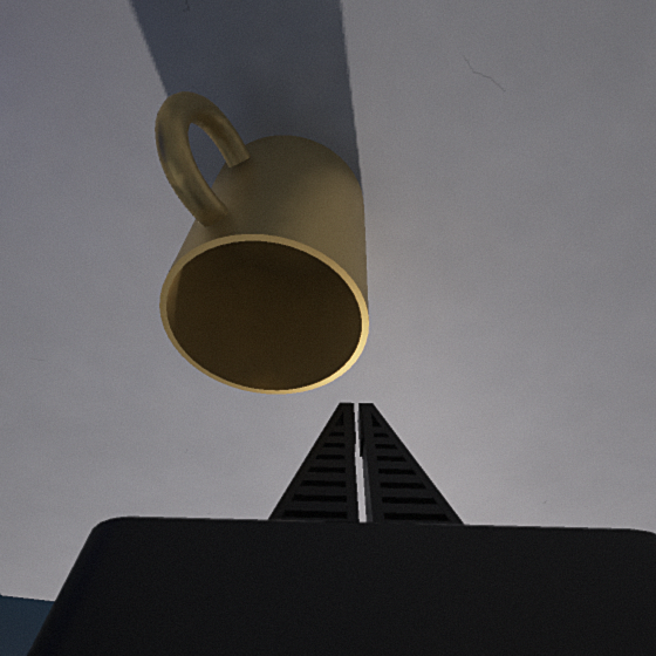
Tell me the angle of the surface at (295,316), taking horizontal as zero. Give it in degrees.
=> 90
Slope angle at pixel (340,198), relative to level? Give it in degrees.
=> 90
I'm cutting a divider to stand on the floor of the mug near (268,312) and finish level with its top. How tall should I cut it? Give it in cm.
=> 7.7
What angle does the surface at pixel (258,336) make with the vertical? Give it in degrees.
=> 0
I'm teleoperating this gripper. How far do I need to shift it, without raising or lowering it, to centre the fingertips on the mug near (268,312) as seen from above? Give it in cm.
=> 3.3
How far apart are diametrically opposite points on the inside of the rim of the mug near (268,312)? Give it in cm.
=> 6.7
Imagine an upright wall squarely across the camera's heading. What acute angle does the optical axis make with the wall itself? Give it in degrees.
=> 41
